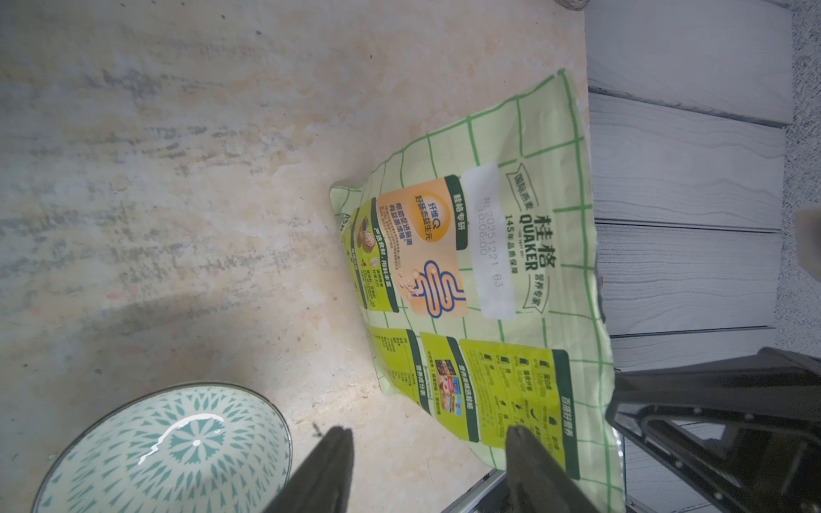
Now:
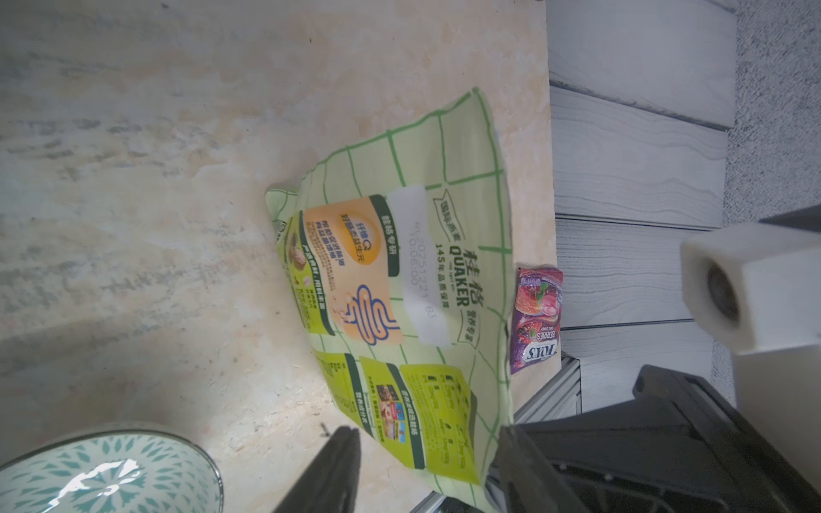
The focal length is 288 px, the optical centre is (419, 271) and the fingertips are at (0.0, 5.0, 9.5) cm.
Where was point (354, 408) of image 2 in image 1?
[413, 381]
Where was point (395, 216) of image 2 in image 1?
[466, 193]
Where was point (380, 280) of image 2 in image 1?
[448, 254]
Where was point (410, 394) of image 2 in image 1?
[467, 369]
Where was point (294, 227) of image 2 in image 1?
[364, 213]
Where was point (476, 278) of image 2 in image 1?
[547, 241]
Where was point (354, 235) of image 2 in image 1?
[425, 215]
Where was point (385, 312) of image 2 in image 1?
[454, 283]
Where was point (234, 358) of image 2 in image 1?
[298, 337]
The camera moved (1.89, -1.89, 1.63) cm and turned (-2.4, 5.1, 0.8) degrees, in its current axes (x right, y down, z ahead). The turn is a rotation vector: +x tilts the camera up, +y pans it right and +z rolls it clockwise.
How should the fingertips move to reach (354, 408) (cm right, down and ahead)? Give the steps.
In image 1: (413, 381)
Lens distortion: small
Corrected for the turn = (413, 381) rotated by (2.4, -5.1, -0.8) degrees = (389, 368)
Parallax in y = 368 - 408 = -40 px
Pixels from centre = 368 - 271 = 97 px
Depth = (focal length * move down - pixels from centre * move ahead) / parallax = (288 * (-1.89) - 97 * 1.63) / (-40) = (-544.32 - 158.11) / (-40) = -702.43 / (-40) = 17.6 cm
Right of the camera ≈ -4.0 cm
Down from the camera ≈ 7.9 cm
Offset = (right, down, depth) - fingertips = (-4.0, 7.9, 17.6) - (0.0, 5.0, 9.5) = (-4.0, 2.9, 8.1) cm
Would closing now pinch that exact spot? no
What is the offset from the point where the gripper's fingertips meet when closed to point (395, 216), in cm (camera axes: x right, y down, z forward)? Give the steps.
In image 1: (466, 193)
Lens distortion: small
Corrected for the turn = (466, 193) rotated by (2.4, -5.1, -0.8) degrees = (439, 180)
Parallax in x = 439 - 395 = 44 px
Pixels from centre = 439 - 419 = 20 px
Depth = (focal length * move right - pixels from centre * move ahead) / parallax = (288 * 1.89 - 20 * 1.63) / 44 = (544.32 - 32.6) / 44 = 511.72 / 44 = 11.6 cm
Right of the camera = (x - centre x) * depth / focal length = (395 - 419) * 11.6 / 288 = -1.0 cm
Down from the camera = (y - centre y) * depth / focal length = (216 - 271) * 11.6 / 288 = -2.2 cm
Offset = (right, down, depth) - fingertips = (-1.0, -2.2, 11.6) - (0.0, 5.0, 9.5) = (-1.0, -7.2, 2.1) cm
Would closing now pinch that exact spot? no
